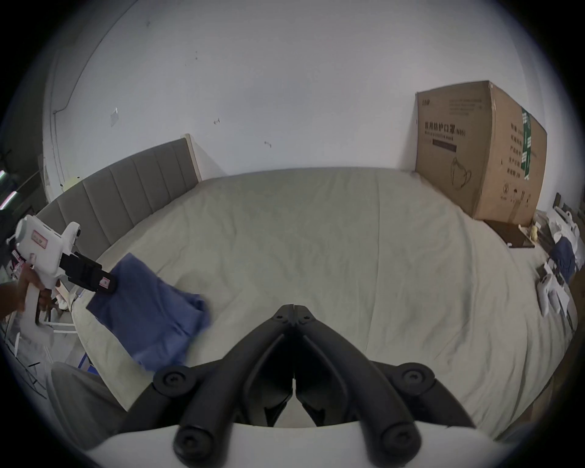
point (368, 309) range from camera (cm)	23.5
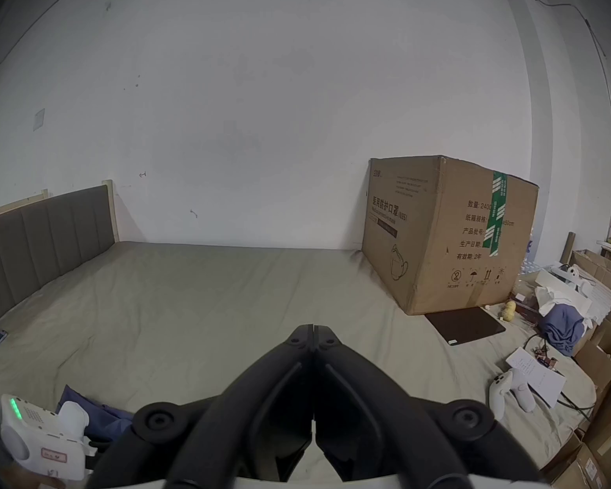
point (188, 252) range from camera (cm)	103.0
